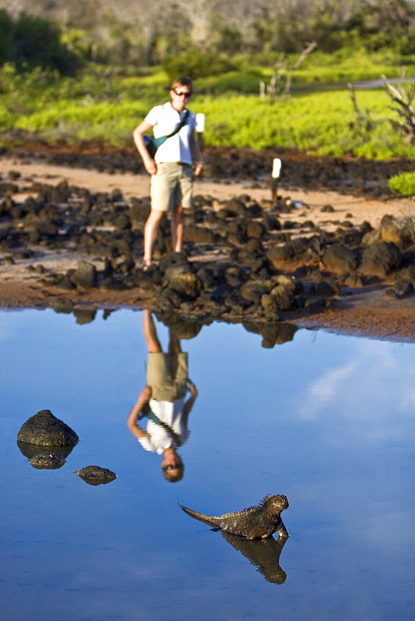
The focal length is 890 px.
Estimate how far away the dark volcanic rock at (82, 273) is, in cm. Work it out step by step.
Endpoints: (83, 260), (83, 287)
Actual span ≈ 26.0 cm
Span in pixels = 287 - 260 = 27 px
Depth = focal length · actual span / span in pixels = 890 · 26.0 / 27 = 857.0 cm
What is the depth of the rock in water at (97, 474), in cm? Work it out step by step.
Endpoints: (76, 474), (115, 474)
Actual span ≈ 19.2 cm
Span in pixels = 115 - 76 = 39 px
Depth = focal length · actual span / span in pixels = 890 · 19.2 / 39 = 438.2 cm
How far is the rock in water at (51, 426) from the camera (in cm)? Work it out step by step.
Endpoints: (17, 434), (79, 439)
Actual span ≈ 33.2 cm
Span in pixels = √((79 - 17)² + (439 - 434)²) = 62 px
Depth = focal length · actual span / span in pixels = 890 · 33.2 / 62 = 476.6 cm
